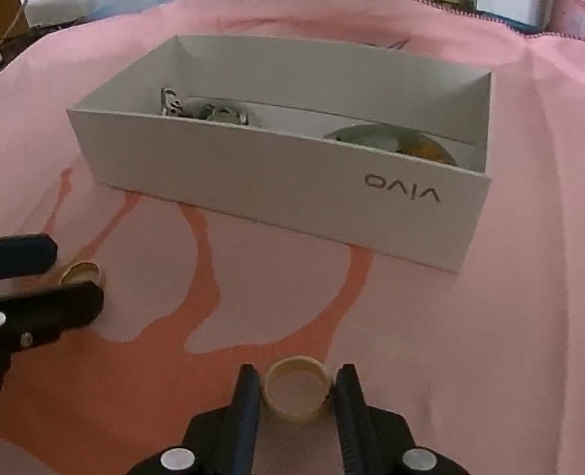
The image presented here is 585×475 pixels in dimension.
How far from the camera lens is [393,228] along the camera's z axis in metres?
0.152

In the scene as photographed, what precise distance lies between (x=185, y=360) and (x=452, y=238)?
0.102 meters

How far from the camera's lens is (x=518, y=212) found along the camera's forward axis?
0.175m

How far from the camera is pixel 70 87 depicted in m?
0.308

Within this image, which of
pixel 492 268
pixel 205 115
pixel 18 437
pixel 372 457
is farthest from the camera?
pixel 205 115

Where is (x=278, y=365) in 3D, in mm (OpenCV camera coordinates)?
(-5, 40, 130)

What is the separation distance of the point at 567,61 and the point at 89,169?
13.47 inches

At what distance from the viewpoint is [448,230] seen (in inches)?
5.63

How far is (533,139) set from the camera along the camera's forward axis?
215 mm

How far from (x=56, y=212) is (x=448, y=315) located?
19.2 centimetres

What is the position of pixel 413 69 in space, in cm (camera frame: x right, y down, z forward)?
(6.0, -8.5, 19.8)

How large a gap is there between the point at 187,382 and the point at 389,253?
0.089 metres

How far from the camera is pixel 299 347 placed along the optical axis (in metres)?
0.139

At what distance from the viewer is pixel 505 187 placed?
18.7 cm

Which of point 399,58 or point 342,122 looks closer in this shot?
point 399,58

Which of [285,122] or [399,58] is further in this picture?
[285,122]

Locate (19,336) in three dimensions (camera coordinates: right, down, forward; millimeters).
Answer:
(-86, 29, 112)

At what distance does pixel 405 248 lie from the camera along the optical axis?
0.157 metres

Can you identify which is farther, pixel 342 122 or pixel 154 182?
pixel 342 122

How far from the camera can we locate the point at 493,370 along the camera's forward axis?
4.96 inches

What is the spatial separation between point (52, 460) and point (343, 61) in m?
0.220

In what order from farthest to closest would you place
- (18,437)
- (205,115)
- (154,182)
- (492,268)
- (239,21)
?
1. (239,21)
2. (205,115)
3. (154,182)
4. (492,268)
5. (18,437)

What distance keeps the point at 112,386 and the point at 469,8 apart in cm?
34.8
